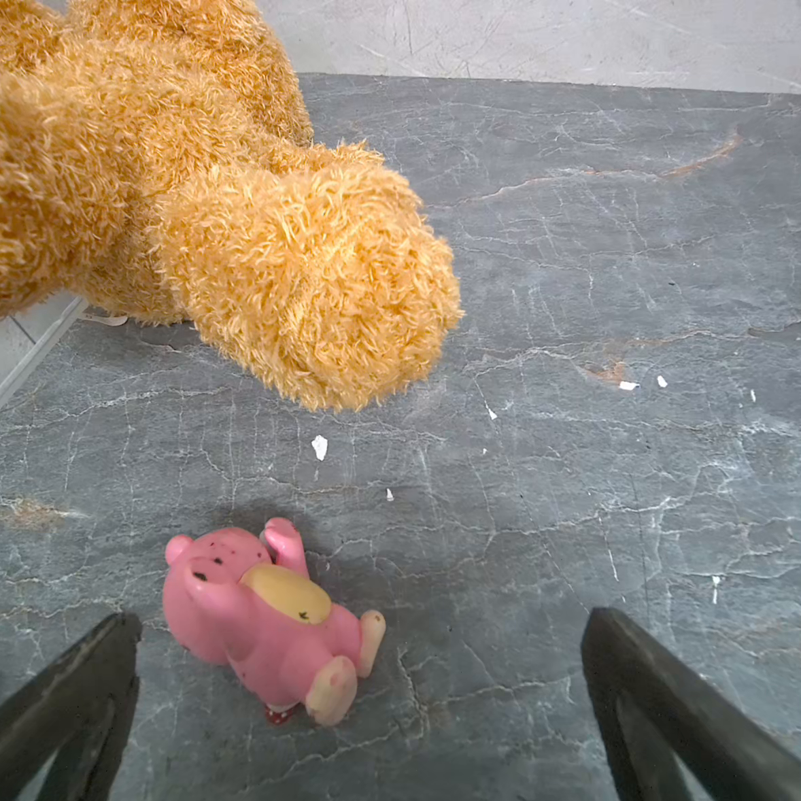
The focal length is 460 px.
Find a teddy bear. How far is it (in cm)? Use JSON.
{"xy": [248, 613], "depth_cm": 11.6}
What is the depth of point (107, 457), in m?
0.188
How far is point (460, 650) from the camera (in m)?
0.139
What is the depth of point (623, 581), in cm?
14.7
